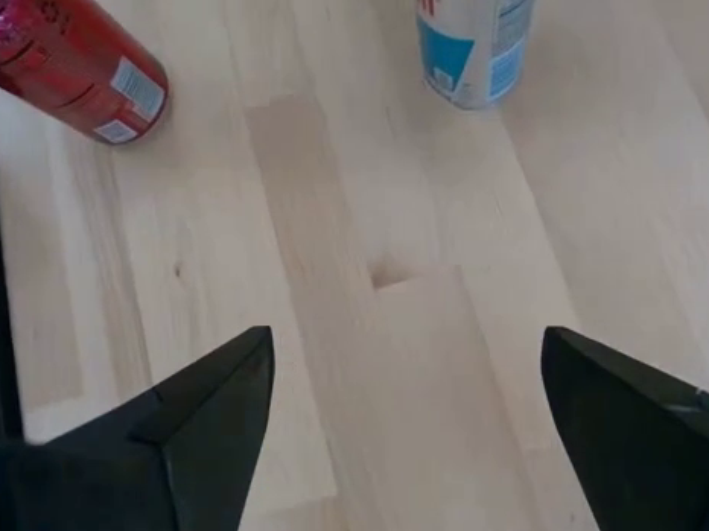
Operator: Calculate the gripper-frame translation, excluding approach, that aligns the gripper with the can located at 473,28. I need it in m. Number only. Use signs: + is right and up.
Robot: [0.035, 0.078]
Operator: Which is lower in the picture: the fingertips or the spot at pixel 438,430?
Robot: the spot at pixel 438,430
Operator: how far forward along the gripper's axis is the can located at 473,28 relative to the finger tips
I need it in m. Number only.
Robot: 0.135
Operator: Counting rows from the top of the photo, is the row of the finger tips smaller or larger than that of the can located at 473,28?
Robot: larger
